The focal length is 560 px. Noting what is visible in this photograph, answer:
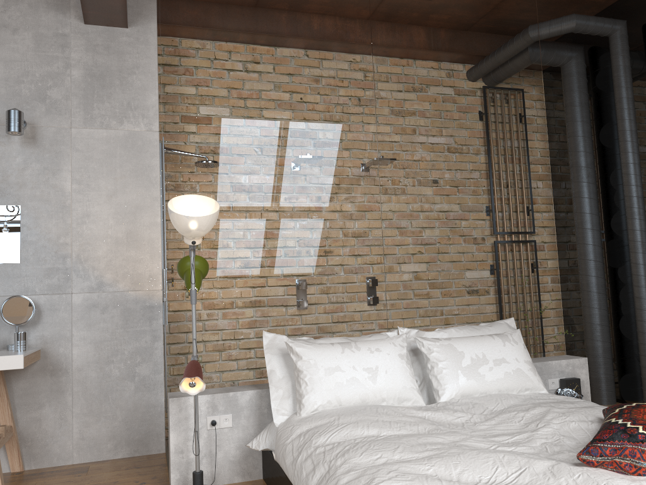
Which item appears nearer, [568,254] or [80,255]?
[80,255]

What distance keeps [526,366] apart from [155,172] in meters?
2.76

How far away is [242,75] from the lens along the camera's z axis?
141 inches

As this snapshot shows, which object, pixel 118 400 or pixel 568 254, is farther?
pixel 568 254

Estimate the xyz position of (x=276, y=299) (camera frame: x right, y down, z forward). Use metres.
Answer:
(-0.29, 0.36, 3.49)

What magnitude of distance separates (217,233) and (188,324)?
571 mm

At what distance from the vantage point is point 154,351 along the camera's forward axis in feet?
12.6

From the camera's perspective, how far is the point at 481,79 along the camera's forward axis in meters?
4.12

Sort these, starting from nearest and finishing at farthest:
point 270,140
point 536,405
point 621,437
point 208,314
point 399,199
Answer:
point 621,437 < point 536,405 < point 208,314 < point 270,140 < point 399,199

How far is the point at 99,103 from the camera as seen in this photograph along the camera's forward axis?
3899 mm

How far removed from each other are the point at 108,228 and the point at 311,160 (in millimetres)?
1470

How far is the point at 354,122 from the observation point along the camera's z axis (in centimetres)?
378

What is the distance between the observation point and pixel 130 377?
3.78m

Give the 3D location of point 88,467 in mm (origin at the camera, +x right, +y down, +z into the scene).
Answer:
(-1485, 1421, 3536)

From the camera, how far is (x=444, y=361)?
10.4 feet

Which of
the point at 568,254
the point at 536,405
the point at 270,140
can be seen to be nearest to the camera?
the point at 536,405

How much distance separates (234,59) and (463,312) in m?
2.28

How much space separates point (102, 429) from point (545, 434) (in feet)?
9.11

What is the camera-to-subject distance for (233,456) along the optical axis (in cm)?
312

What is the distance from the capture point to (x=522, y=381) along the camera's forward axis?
3.22 meters

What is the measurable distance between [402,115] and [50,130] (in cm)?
240

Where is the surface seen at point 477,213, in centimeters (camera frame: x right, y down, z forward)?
(110, -21, 400)

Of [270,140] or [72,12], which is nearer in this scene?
[270,140]
